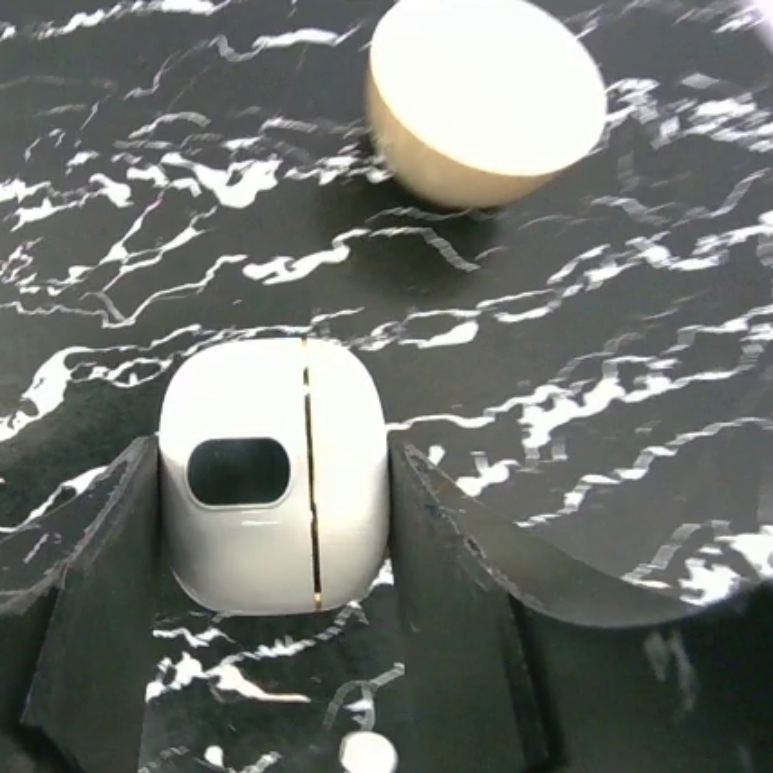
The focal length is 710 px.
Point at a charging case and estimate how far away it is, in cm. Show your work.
Location: (271, 430)
Endpoints: (268, 341), (280, 613)
Apparent span = sqrt((280 - 268)^2 + (613 - 341)^2) = 272 px
True span: about 5.2 cm
Distance = focal length * true span / apparent span = 710 * 5.2 / 272 = 13.6 cm
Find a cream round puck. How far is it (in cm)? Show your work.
Location: (484, 91)
Endpoints: (367, 95), (605, 95)
Apparent span = 605 - 367 = 238 px
True span: about 11.7 cm
Distance = focal length * true span / apparent span = 710 * 11.7 / 238 = 34.9 cm
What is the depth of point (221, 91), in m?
0.379
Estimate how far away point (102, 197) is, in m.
0.338
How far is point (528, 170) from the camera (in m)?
0.314
